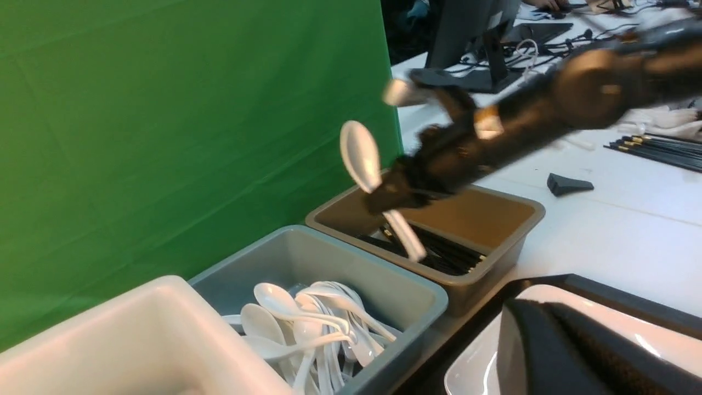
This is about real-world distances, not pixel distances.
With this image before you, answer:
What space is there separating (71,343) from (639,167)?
1009mm

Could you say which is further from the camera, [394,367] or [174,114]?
[174,114]

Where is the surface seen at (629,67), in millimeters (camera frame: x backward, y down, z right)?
(-343, -94, 190)

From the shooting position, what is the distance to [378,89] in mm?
871

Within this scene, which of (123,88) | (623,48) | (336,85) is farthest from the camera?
(336,85)

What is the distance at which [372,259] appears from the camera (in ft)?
2.20

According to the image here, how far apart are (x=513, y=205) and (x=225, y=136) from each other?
0.43 metres

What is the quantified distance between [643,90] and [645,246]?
516 millimetres

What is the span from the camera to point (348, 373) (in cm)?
56.5

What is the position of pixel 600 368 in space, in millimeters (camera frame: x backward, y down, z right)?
(-85, 28, 42)

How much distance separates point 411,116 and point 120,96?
1027 millimetres

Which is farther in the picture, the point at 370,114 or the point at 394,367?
the point at 370,114

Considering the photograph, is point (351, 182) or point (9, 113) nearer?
point (9, 113)

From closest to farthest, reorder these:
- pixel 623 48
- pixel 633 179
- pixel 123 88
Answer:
pixel 623 48
pixel 123 88
pixel 633 179

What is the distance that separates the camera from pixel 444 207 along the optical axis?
856 millimetres

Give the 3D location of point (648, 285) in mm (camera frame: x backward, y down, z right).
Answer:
(-694, 114, 412)

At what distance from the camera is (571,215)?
874 mm

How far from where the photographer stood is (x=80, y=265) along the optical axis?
0.57 meters

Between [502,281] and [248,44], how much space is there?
48.9cm

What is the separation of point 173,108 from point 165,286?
0.21 meters

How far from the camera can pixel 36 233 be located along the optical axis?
53.3 centimetres

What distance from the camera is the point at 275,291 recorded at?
636 millimetres

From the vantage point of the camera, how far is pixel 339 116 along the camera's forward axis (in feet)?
2.68
